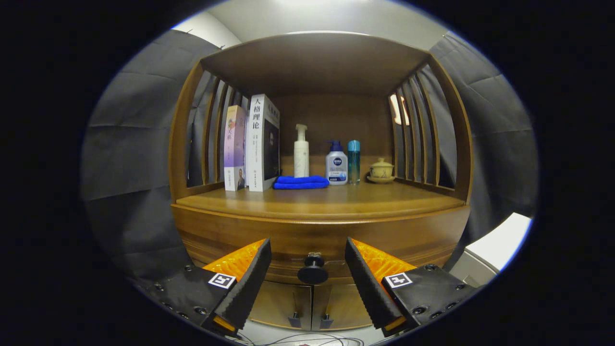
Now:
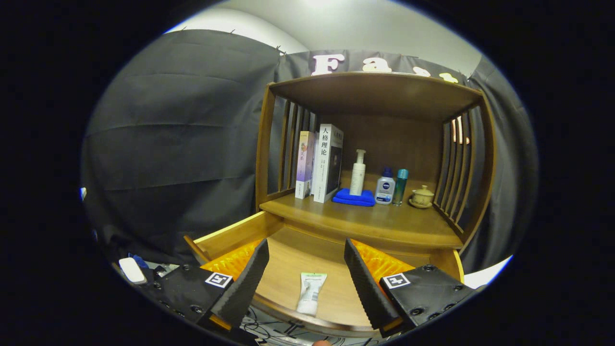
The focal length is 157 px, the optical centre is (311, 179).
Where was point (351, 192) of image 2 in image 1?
[297, 175]
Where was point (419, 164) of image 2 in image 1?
[368, 139]
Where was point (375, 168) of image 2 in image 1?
[319, 149]
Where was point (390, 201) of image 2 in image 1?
[346, 180]
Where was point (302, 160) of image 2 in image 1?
[229, 140]
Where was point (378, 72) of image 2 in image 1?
[321, 34]
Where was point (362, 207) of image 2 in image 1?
[314, 189]
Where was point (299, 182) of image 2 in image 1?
[227, 169]
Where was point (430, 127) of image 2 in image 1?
[374, 101]
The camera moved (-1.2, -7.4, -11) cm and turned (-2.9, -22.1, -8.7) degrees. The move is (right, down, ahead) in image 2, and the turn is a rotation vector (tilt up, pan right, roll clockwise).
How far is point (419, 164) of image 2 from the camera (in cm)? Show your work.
In image 1: (368, 139)
Lens distortion: too large to triangulate
Depth by eye ≈ 50.1 cm
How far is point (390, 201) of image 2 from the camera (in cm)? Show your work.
In image 1: (346, 180)
Lens distortion: too large to triangulate
Depth by eye ≈ 47.3 cm
